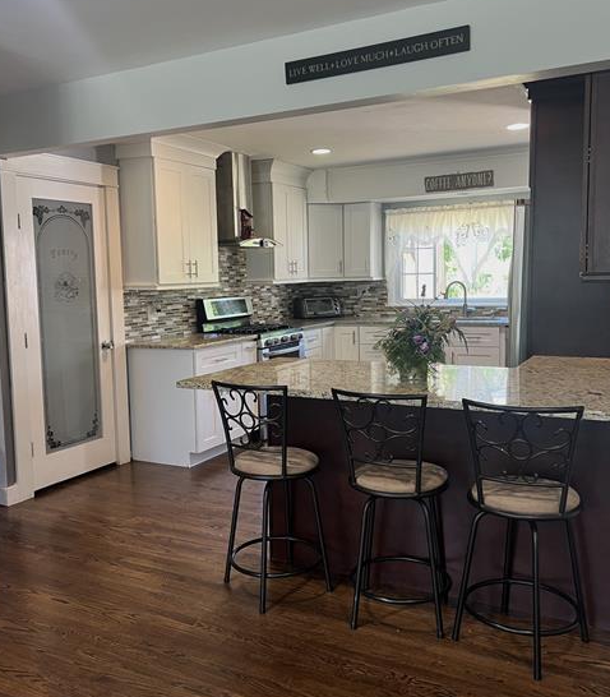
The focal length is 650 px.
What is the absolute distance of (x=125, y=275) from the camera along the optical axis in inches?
194

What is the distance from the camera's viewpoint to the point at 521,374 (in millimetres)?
2974

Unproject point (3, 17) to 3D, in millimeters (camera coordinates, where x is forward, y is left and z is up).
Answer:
(2616, 1213, 1331)

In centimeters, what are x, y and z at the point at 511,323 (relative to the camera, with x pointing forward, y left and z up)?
(441, -139, 17)

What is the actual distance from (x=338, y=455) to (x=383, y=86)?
161cm

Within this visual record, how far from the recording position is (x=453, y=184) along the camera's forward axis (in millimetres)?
5931

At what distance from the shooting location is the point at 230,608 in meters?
2.82

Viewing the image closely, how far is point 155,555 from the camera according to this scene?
11.0ft

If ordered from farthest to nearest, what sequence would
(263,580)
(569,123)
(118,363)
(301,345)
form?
(301,345) → (118,363) → (569,123) → (263,580)

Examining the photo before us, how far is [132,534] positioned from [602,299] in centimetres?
293

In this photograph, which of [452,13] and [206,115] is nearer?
[452,13]

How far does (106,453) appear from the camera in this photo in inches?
193

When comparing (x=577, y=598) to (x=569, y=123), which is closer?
(x=577, y=598)

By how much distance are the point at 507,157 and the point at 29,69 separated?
3986mm

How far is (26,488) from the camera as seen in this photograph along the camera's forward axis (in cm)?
427

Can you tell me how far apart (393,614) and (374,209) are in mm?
4795

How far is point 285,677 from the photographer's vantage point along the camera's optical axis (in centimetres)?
232

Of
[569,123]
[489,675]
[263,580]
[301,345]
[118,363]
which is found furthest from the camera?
[301,345]

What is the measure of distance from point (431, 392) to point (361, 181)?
4.18m

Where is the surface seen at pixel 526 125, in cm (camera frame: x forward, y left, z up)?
(478, -162, 163)

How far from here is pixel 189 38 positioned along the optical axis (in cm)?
288

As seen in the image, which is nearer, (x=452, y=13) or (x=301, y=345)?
(x=452, y=13)

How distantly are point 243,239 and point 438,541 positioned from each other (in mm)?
3634
